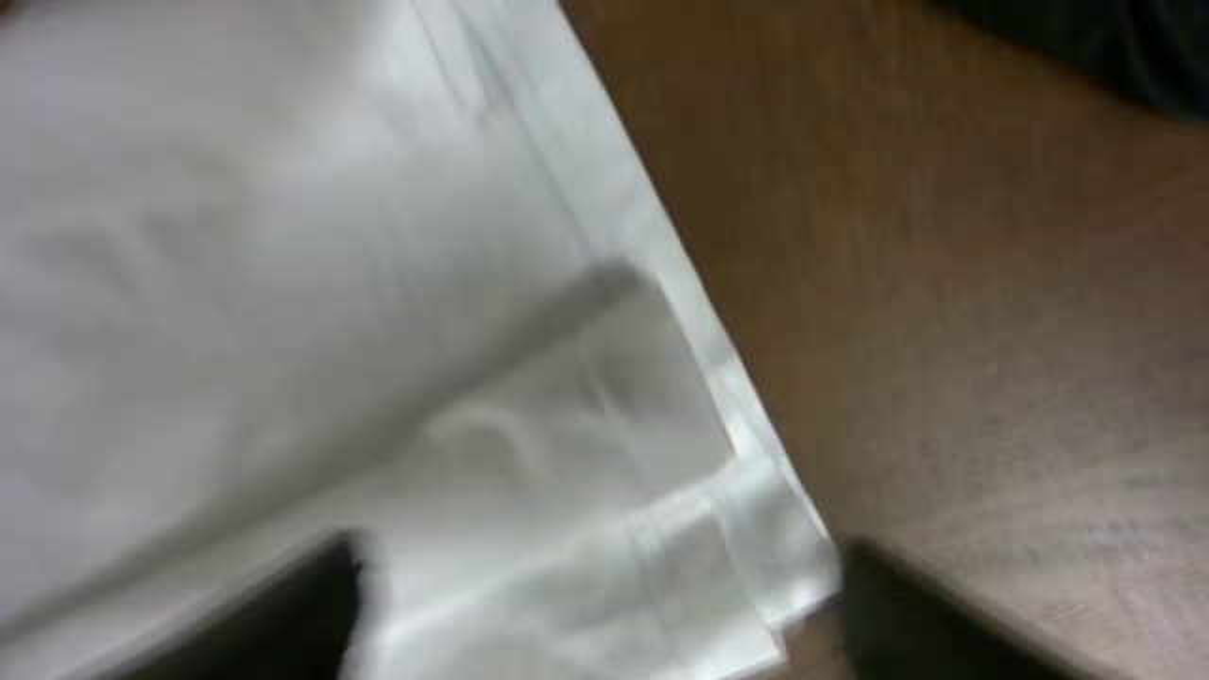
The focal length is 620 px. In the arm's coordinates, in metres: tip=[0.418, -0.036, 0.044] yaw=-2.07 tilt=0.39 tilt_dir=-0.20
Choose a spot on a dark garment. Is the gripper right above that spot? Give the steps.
Dark garment: pixel (1136, 40)
Spot straight below the gripper: (625, 473)
Offset right in the picture ≈ 0.102 m
Offset up in the picture ≈ 0.094 m
Picture right, in the arm's axes = (cos(yaw), sin(yaw)) = (cos(-2.07), sin(-2.07)) = (-0.479, -0.878)
Picture up, in the arm's axes = (-sin(yaw), cos(yaw)) = (0.878, -0.479)
Move = offset right × picture right + offset up × picture up = 0.102 × (-0.479, -0.878) + 0.094 × (0.878, -0.479) = (0.034, -0.135) m
Target = tip + move = (0.418, -0.036) + (0.034, -0.135) = (0.452, -0.171) m
Length of the move = √(0.034² + (-0.135)²) = 0.139 m
Lined up (within 0.02 m)? 0.139 ≥ 0.02, so no
